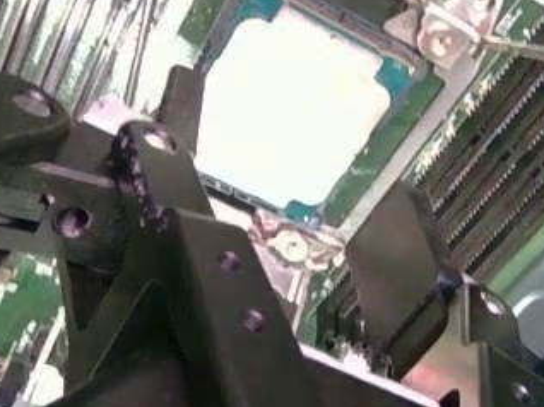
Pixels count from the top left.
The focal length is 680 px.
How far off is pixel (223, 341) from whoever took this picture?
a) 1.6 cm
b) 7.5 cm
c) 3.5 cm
b) 7.5 cm
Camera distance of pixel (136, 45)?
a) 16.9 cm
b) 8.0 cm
a) 16.9 cm
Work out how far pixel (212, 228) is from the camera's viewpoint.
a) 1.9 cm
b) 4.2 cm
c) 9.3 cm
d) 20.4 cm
c) 9.3 cm
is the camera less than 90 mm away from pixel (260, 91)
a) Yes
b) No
b) No
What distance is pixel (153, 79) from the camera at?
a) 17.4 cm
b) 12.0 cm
a) 17.4 cm
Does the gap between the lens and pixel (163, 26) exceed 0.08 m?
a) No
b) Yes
b) Yes
